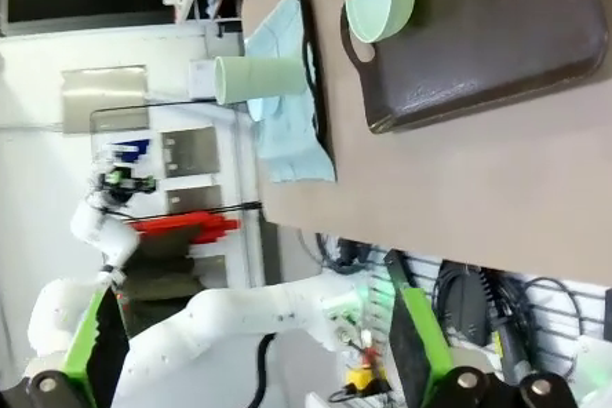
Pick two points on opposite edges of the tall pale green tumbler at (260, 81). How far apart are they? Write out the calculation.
Real size: about 6.8 cm
Endpoints: (260, 58), (260, 97)
Size in pixels = 97 - 58 = 39 px
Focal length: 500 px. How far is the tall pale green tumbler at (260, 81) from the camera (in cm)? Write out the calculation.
Distance = focal length * real size / size in pixels = 500 * 6.8 / 39 = 87.2 cm
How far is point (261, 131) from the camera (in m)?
1.179
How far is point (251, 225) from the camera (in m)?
4.616
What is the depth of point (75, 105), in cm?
425.2
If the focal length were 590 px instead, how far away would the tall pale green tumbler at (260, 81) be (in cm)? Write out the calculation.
Distance = focal length * real size / size in pixels = 590 * 6.8 / 39 = 102.9 cm
